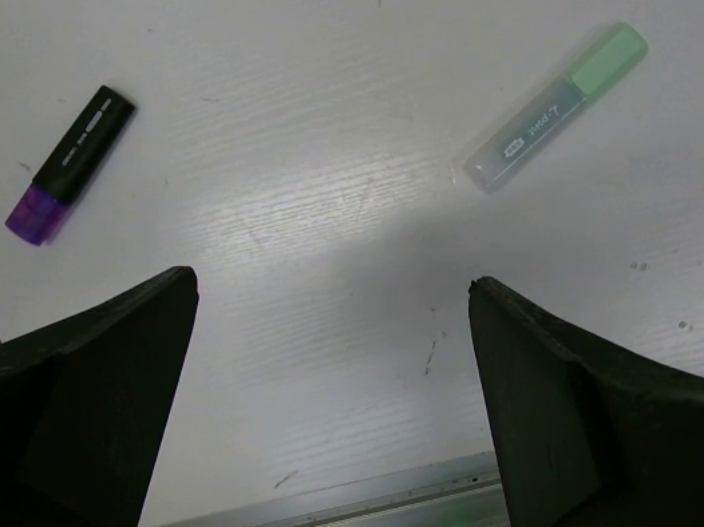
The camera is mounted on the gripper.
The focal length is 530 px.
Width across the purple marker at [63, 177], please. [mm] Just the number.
26

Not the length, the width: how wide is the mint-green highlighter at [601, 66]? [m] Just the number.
0.022

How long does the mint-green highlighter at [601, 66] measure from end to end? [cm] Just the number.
11.7

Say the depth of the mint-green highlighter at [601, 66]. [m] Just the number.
0.281

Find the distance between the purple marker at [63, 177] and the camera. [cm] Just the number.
31.1

